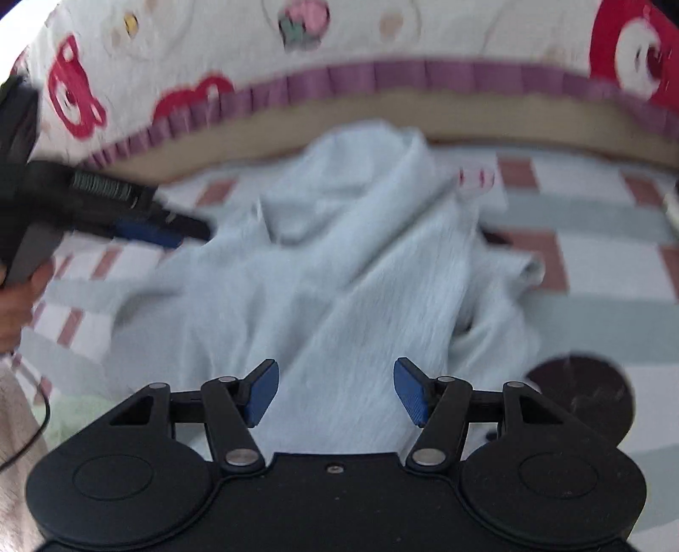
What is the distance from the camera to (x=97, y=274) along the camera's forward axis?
426 millimetres

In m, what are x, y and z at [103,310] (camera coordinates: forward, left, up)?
(0.365, 0.333, -0.026)

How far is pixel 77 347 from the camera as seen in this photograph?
34.1 centimetres

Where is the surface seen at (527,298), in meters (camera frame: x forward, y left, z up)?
(0.216, -0.155, -0.005)

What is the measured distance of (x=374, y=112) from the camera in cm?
34.6

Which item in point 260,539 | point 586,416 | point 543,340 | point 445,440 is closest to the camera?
point 260,539

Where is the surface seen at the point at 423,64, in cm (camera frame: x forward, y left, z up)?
(27.4, -10.1, 25.7)

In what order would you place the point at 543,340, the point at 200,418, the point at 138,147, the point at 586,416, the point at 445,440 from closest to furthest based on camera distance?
the point at 445,440, the point at 200,418, the point at 586,416, the point at 543,340, the point at 138,147

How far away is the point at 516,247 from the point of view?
246 mm

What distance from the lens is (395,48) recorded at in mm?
267

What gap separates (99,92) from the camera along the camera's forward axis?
358mm

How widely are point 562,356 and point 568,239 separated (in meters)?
0.124

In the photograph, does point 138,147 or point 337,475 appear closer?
point 337,475

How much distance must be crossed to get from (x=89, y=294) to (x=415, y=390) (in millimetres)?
526

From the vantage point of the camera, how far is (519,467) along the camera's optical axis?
4.7cm

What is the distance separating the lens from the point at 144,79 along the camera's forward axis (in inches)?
13.38

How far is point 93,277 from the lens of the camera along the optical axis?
0.425 m

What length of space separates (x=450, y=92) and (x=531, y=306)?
259 mm

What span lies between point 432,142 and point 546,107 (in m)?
0.163

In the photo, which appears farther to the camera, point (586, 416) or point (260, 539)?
point (586, 416)

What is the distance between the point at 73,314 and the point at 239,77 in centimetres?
45.2

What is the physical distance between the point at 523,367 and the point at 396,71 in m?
0.330
